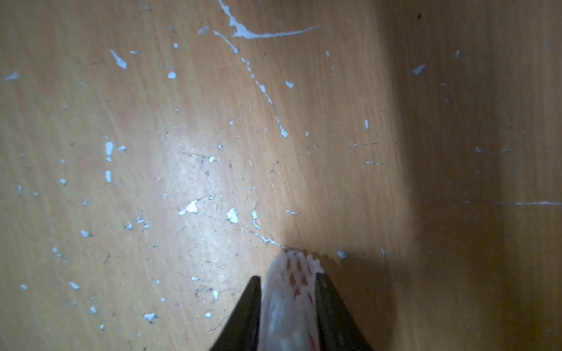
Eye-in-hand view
the surface at <107, 216> distance from lens (centimeters):
12.1
depth of the surface at <416, 334> (centimeters):
12.3
depth at the surface at <467, 70> (centimeters):
10.5
camera range to the surface at <319, 155> (centimeters):
11.3
